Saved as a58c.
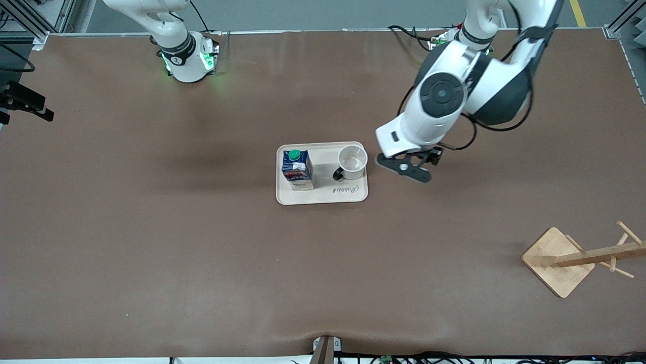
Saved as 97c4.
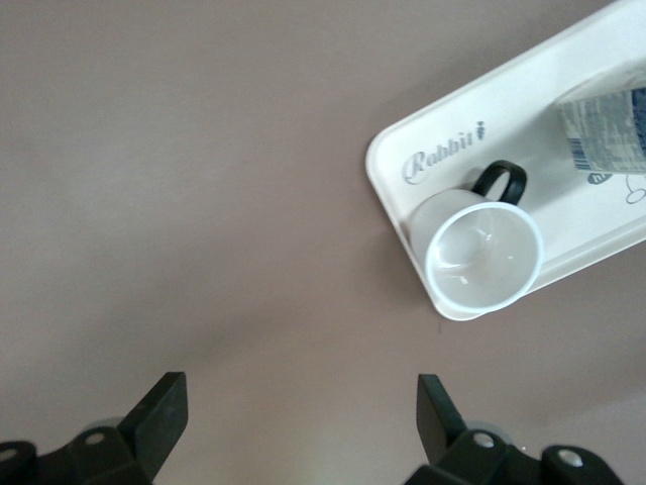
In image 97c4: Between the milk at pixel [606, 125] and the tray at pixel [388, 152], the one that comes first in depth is the milk.
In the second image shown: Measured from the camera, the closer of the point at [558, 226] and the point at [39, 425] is the point at [558, 226].
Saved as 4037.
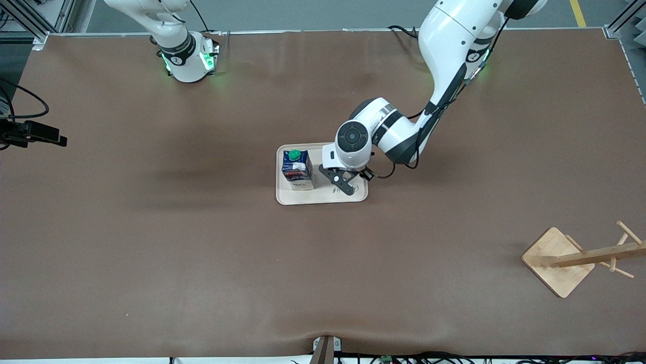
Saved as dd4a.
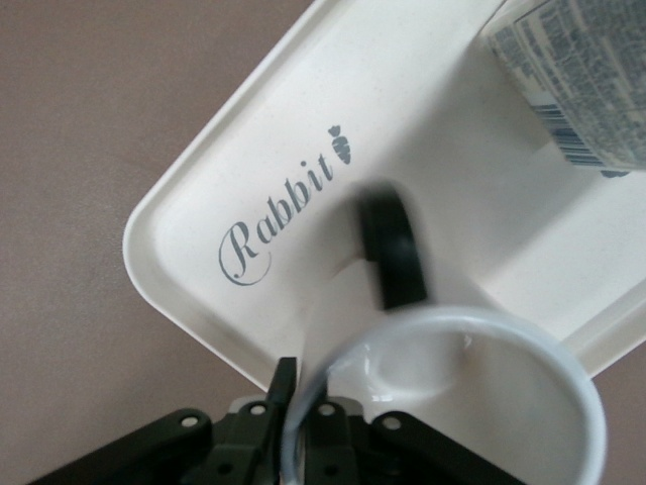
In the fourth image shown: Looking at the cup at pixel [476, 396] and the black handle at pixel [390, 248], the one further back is the cup.
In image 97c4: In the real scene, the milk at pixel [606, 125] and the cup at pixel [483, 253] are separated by 0.154 metres, point to point.
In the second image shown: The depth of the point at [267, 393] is 0.460 metres.
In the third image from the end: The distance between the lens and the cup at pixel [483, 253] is 0.403 metres.
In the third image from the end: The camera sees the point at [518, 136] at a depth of 0.367 metres.
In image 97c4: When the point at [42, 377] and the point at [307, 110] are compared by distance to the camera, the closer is the point at [307, 110].
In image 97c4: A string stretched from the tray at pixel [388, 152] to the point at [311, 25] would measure 0.130 metres.
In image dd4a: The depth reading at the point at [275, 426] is 0.121 metres.
